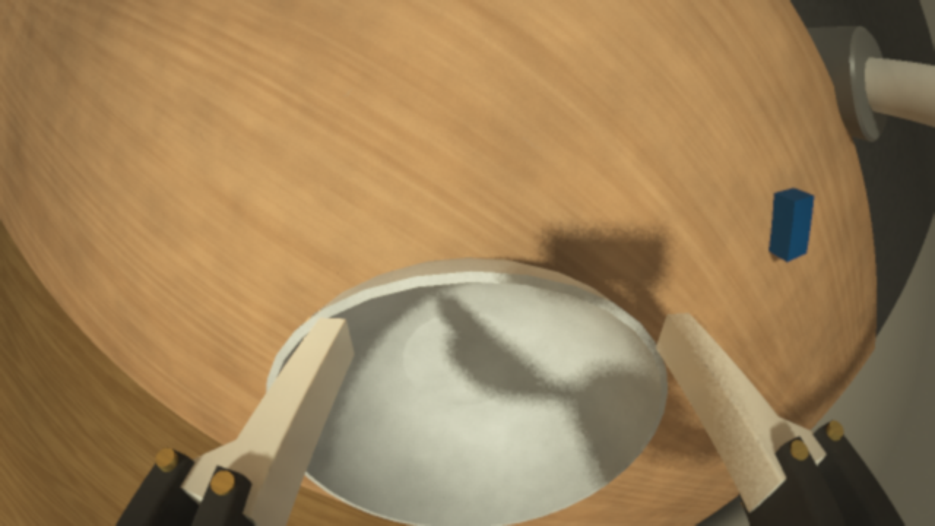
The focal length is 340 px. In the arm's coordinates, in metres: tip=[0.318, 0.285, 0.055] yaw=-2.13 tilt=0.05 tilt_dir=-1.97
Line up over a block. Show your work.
Block: pixel (791, 224)
Going straight down, the gripper lands at: (495, 270)
Offset right in the picture ≈ 0.182 m
Offset up in the picture ≈ 0.016 m
Picture right, in the arm's axes = (cos(yaw), sin(yaw)) = (cos(-2.13), sin(-2.13)) = (-0.531, -0.848)
Picture up, in the arm's axes = (-sin(yaw), cos(yaw)) = (0.848, -0.531)
Move = offset right × picture right + offset up × picture up = 0.182 × (-0.531, -0.848) + 0.016 × (0.848, -0.531) = (-0.083, -0.163) m
Target = tip + move = (0.318, 0.285) + (-0.083, -0.163) = (0.235, 0.122) m
Length of the move = √((-0.083)² + (-0.163)²) = 0.183 m
Lined up already (within 0.02 m)? 0.183 ≥ 0.02, so no
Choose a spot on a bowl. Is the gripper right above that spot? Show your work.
Bowl: pixel (482, 393)
Going straight down, the gripper lands at: (495, 270)
Offset right in the picture ≈ -0.002 m
Offset up in the picture ≈ -0.092 m
Picture right, in the arm's axes = (cos(yaw), sin(yaw)) = (cos(-2.13), sin(-2.13)) = (-0.531, -0.848)
Picture up, in the arm's axes = (-sin(yaw), cos(yaw)) = (0.848, -0.531)
Move = offset right × picture right + offset up × picture up = -0.002 × (-0.531, -0.848) + (-0.092) × (0.848, -0.531) = (-0.077, 0.051) m
Target = tip + move = (0.318, 0.285) + (-0.077, 0.051) = (0.241, 0.336) m
Length of the move = √((-0.077)² + 0.051²) = 0.092 m
Lined up (within 0.02 m)? 0.092 ≥ 0.02, so no
